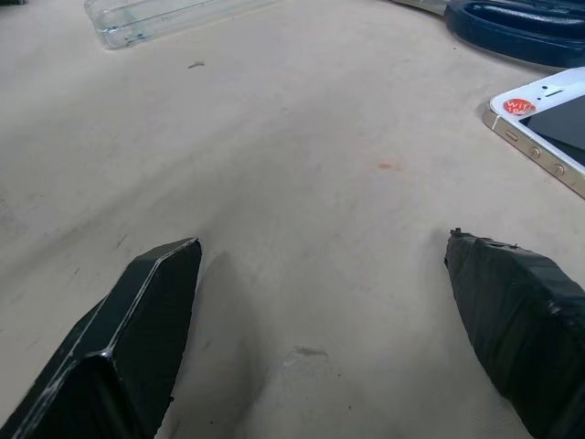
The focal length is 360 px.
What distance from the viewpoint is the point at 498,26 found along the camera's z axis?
17.5 cm

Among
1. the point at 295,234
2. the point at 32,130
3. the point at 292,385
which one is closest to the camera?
the point at 292,385

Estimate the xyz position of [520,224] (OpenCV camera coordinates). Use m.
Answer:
(0.075, 0.002, 0.114)

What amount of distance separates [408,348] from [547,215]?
0.229 feet

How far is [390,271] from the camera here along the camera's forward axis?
10.4cm

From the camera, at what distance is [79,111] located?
0.168m

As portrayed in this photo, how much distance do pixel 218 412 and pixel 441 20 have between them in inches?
9.13

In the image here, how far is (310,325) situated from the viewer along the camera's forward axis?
9.4 cm

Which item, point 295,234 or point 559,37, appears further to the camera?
point 559,37

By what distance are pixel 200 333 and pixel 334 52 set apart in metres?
0.161

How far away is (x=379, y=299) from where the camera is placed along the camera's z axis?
98mm

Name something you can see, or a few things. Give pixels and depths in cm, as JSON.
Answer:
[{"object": "phone", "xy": [548, 133], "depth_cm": 13.3}]

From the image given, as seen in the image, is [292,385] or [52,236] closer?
[292,385]

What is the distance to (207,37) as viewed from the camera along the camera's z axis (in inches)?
8.34

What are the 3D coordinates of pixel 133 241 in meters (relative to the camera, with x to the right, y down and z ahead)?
(-0.049, 0.007, 0.115)

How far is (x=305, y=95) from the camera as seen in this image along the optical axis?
0.166 meters

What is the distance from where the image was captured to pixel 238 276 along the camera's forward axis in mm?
106

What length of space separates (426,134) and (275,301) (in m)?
0.093
